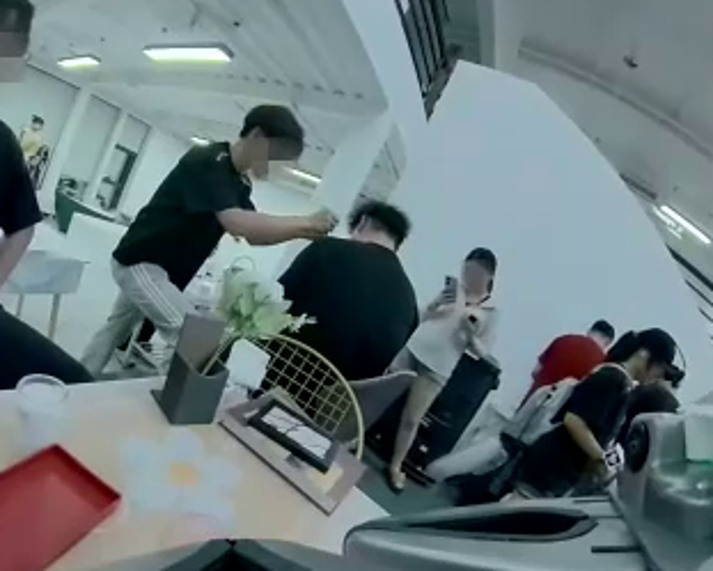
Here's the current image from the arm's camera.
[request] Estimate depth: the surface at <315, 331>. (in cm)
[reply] 122 centimetres.
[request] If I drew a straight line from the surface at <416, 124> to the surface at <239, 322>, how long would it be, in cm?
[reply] 346 centimetres.
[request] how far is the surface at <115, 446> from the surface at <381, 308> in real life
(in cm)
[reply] 104 centimetres.
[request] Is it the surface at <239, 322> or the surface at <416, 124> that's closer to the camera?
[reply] The surface at <239, 322>.
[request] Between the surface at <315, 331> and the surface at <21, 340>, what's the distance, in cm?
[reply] 91 centimetres.
